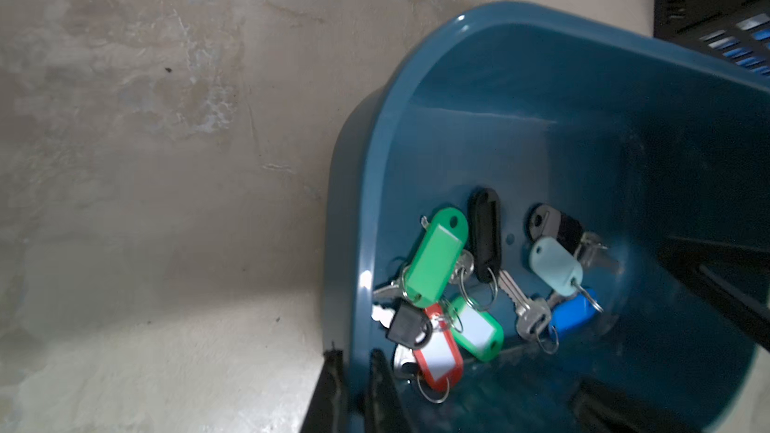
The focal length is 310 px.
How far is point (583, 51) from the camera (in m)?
0.114
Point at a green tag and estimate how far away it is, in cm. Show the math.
Location: (429, 271)
Opposite edges: (413, 304), (459, 210)
Size in the image = √((459 − 413)² + (304 − 210)²) = 105 px
Actual size ≈ 5.4 cm
Depth = focal length × actual size ÷ size in the image = 310 × 5.4 ÷ 105 = 15.9 cm
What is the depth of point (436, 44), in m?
0.084
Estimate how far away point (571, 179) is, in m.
0.211
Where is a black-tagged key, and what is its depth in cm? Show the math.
Location: (485, 241)
Opposite edges: (483, 189), (487, 282)
Size in the image = √((487 − 483)² + (282 − 189)²) = 93 px
Actual size ≈ 5.2 cm
Depth = focal length × actual size ÷ size in the image = 310 × 5.2 ÷ 93 = 17.3 cm
